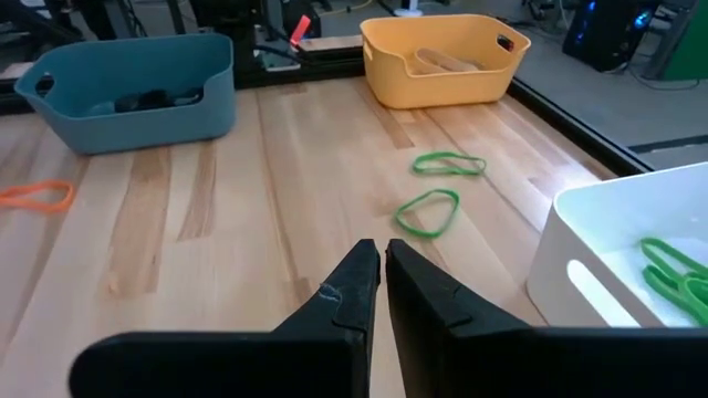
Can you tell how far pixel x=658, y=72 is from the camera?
Depth: 2.511 meters.
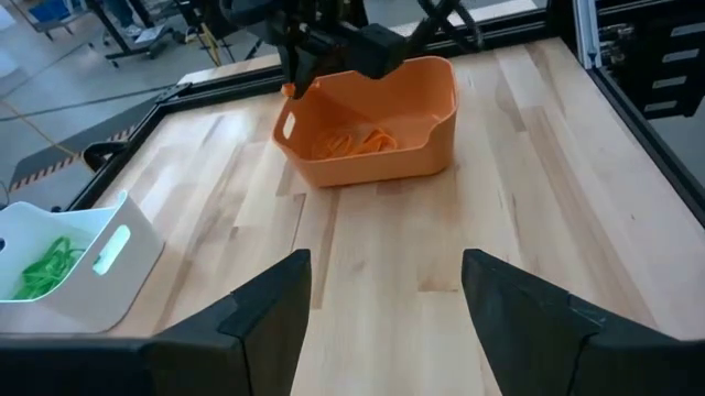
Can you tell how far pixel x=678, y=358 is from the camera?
Depth: 0.043 meters.
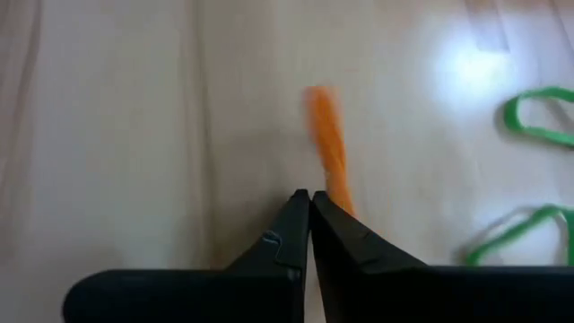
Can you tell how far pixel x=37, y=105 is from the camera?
Depth: 0.093 meters.
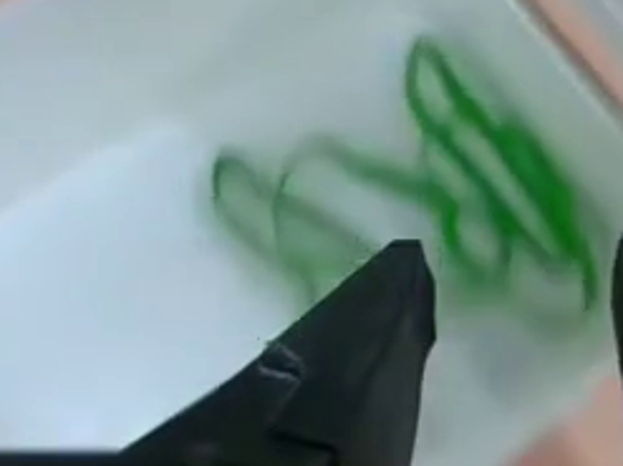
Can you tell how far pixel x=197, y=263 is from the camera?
Depth: 0.241 meters.
